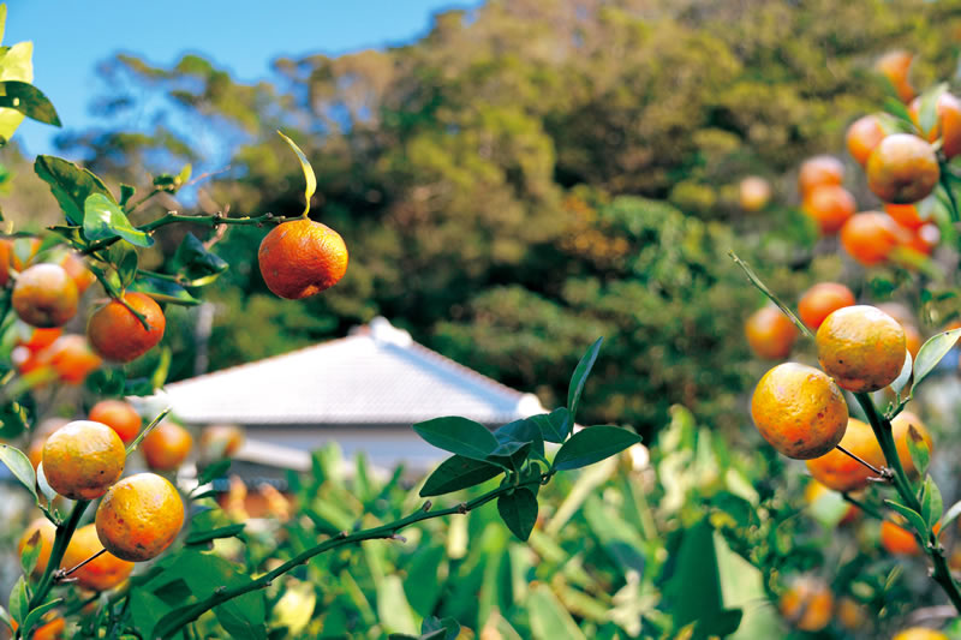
What's the depth to the orange fruit at x=799, y=411?
(1) 5.2 cm
(2) 11.4 cm
(3) 54.6 cm
(4) 25.0 cm
(3) 54.6 cm

Let me know whether the green leaf at x=594, y=446 is farther from the camera than 120 cm.
(1) Yes
(2) No
(2) No

Depth reading at the point at x=305, y=281?
(1) 58.2 cm
(2) 41.3 cm
(1) 58.2 cm

What's the distance from my viewpoint to the point at x=860, y=338?
(1) 31.1 cm
(2) 53.6 cm
(2) 53.6 cm

Distance, the green leaf at x=594, y=446 to the point at x=305, y=281?
(1) 5.5 cm
(2) 15.2 cm
(3) 25.3 cm
(4) 9.1 cm
(2) 15.2 cm

Camera distance of the fruit stem at x=327, y=546?
(1) 36.9 cm
(2) 25.7 cm
(3) 52.9 cm
(4) 18.0 cm
(3) 52.9 cm

